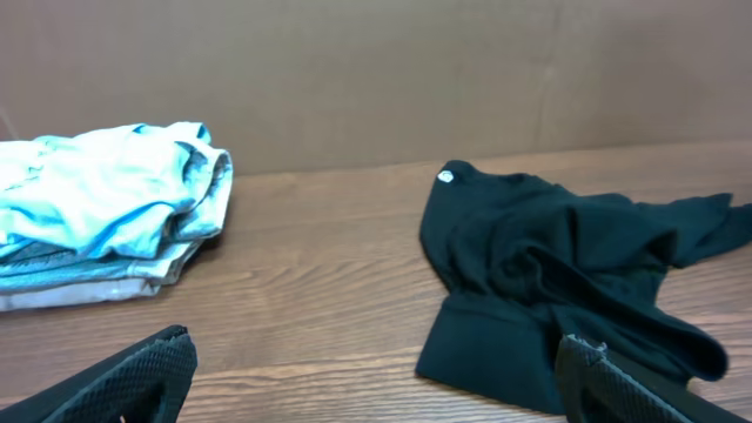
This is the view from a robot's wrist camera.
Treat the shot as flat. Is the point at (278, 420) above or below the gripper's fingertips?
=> below
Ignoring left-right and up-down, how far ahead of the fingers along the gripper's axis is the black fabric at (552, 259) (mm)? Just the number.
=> 197
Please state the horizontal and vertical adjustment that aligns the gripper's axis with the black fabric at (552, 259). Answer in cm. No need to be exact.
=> right: 15, down: 10
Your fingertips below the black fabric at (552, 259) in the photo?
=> yes
